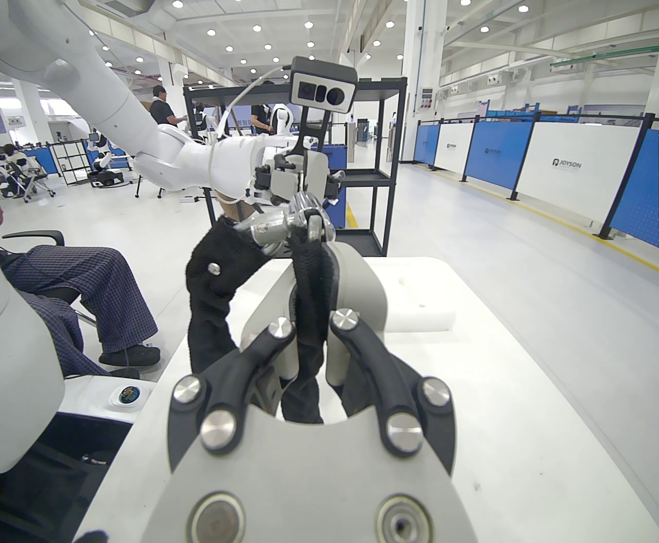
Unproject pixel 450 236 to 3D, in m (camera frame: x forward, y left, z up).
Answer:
(2.285, -1.246, 0.273)

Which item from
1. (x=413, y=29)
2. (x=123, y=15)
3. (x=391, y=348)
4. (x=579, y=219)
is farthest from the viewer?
(x=123, y=15)

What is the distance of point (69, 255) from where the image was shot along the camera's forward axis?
782mm

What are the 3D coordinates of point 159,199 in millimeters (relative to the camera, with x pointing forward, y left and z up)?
(3401, 2213, 923)

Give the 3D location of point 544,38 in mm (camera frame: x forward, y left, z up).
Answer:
(3689, -3989, 3995)

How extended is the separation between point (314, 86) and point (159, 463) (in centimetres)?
44.3

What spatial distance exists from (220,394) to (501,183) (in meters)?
4.469

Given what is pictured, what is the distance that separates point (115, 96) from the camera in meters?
0.366

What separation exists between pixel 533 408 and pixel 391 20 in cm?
671.5

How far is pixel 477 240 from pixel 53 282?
2731 millimetres

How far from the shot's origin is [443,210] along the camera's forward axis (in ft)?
9.722

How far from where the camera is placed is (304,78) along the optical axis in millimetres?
224

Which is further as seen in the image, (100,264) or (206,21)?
(206,21)

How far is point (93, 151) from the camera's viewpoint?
398.7 centimetres

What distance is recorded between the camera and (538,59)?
3800 mm

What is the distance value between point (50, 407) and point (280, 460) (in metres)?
0.500

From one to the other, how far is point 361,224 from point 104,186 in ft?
14.743

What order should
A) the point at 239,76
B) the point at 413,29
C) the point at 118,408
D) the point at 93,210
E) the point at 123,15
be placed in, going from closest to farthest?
the point at 118,408 < the point at 93,210 < the point at 413,29 < the point at 123,15 < the point at 239,76

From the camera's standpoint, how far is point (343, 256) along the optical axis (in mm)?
113

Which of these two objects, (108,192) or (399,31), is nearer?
(108,192)

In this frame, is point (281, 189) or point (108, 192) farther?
point (108, 192)

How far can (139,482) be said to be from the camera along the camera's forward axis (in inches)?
10.08

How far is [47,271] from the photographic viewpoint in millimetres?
732
